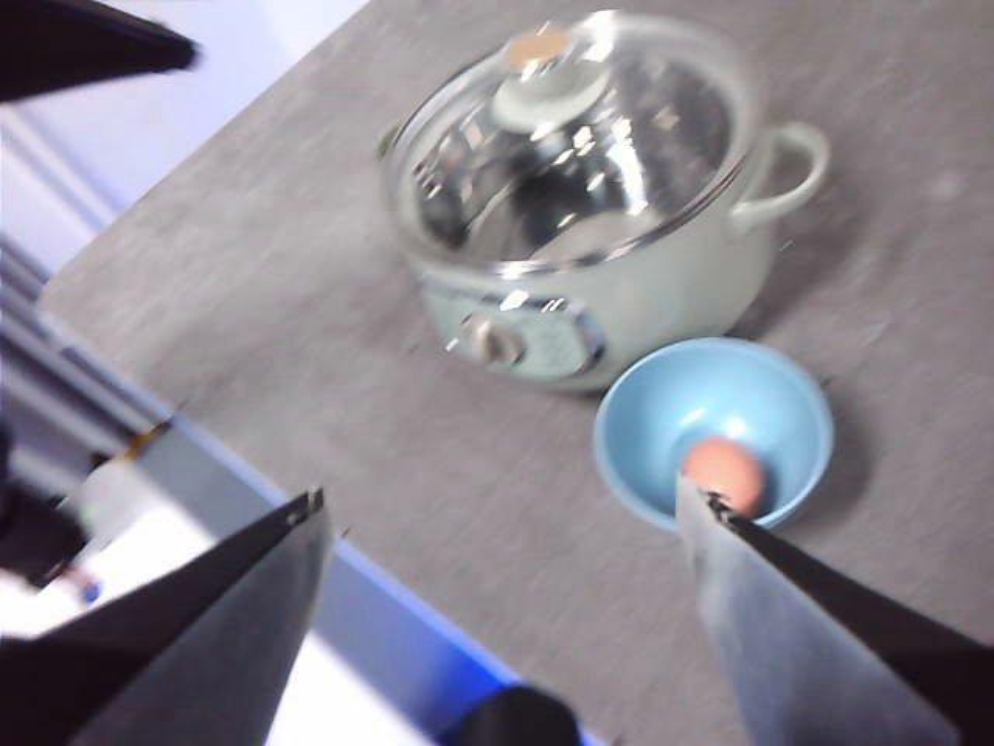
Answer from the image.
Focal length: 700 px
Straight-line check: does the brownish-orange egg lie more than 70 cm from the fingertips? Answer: no
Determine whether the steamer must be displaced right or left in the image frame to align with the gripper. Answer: left
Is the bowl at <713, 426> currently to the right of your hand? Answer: yes
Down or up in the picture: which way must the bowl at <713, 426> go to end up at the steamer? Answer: up
